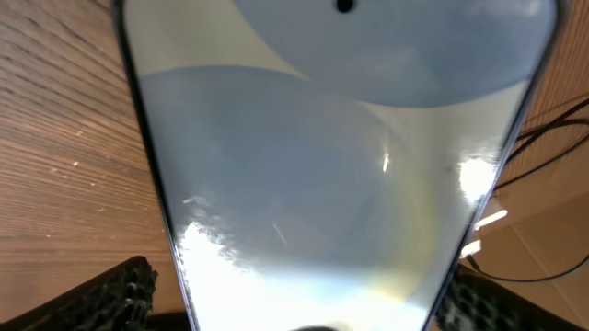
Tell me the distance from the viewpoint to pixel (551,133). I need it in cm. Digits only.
30.6
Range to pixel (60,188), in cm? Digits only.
15.5
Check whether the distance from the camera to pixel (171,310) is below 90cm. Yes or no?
yes
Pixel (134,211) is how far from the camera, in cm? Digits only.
19.4
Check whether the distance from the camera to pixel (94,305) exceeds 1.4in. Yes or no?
yes
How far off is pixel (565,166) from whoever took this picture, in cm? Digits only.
43.6
